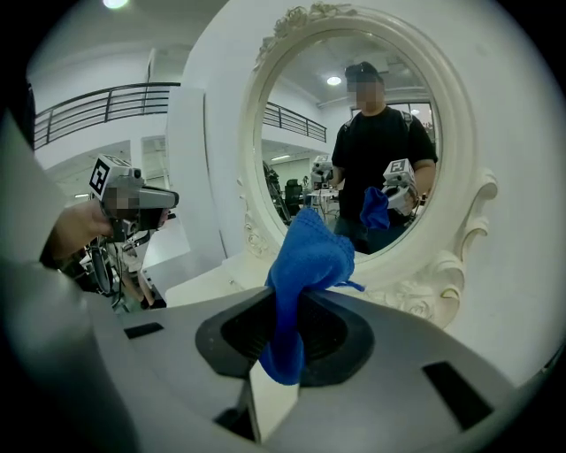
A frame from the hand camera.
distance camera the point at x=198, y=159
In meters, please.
Somewhere near 0.769 m.

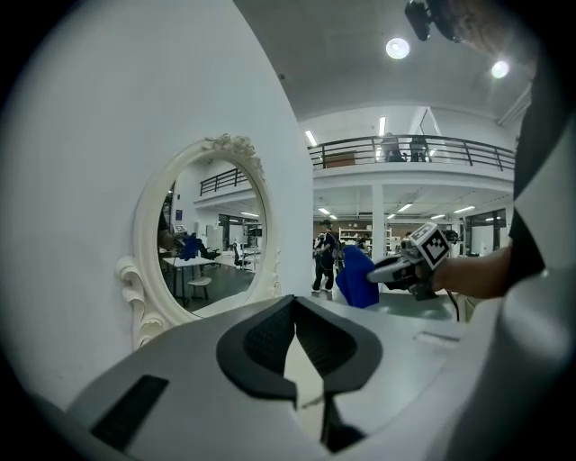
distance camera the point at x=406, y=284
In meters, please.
Somewhere near 0.233 m.

